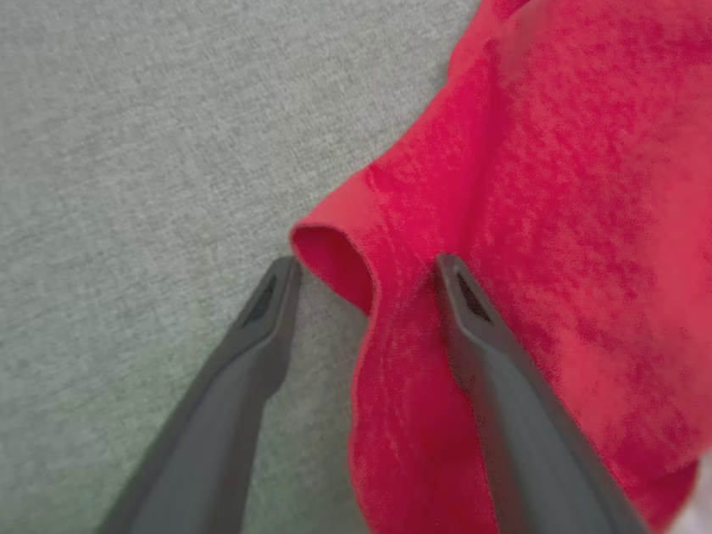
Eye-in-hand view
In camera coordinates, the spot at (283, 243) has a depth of 4 inches.
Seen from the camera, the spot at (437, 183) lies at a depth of 4 inches.
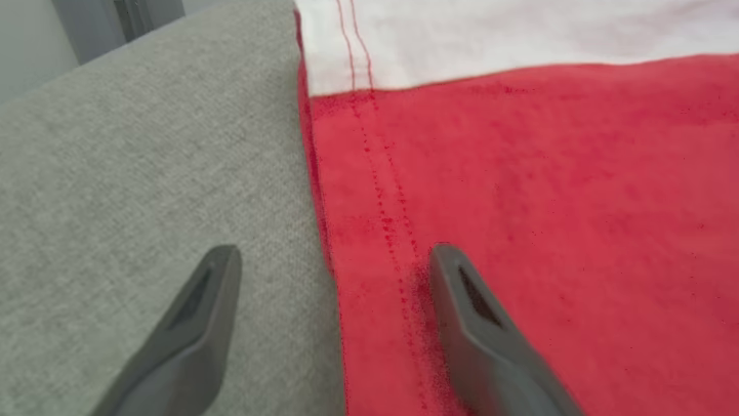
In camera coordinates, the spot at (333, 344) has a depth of 5 inches.
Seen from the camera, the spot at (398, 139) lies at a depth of 5 inches.
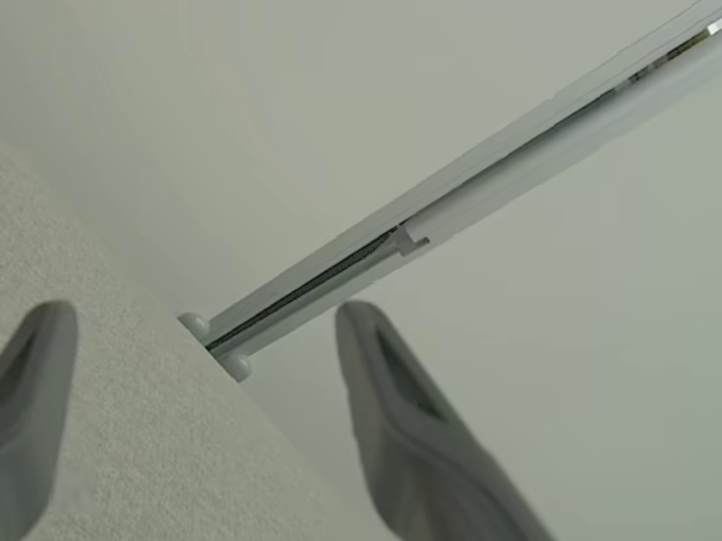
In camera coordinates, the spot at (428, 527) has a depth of 3 inches.
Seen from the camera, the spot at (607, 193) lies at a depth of 32 inches.
